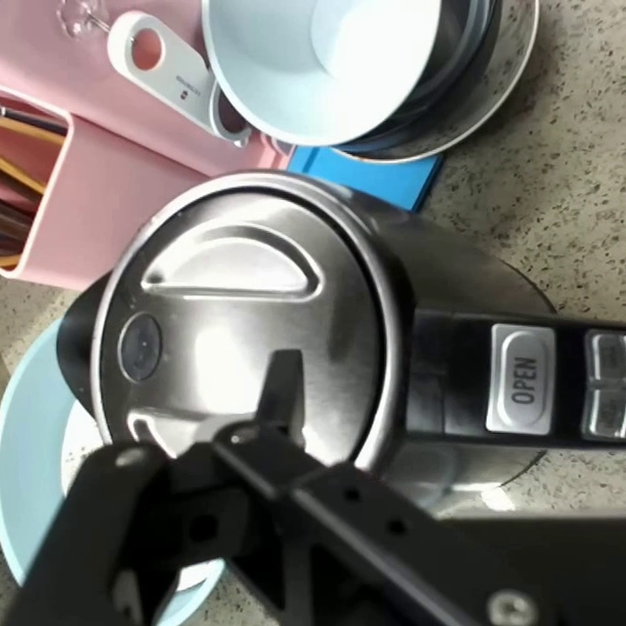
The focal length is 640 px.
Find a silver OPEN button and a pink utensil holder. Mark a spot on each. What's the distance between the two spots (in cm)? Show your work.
Silver OPEN button: at (523, 379), depth ≈ 16.9 cm
Pink utensil holder: at (95, 200), depth ≈ 37.0 cm
Gap in the image plane ≈ 21.4 cm
Depth gap = 37.0 - 16.9 = 20.1 cm
Total distance = √(gap in the image plane² + depth gap²) = √(21.4² + 20.1²) = 29.4 cm
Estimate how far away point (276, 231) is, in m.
0.192
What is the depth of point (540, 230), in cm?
40.1
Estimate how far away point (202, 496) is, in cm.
11.1
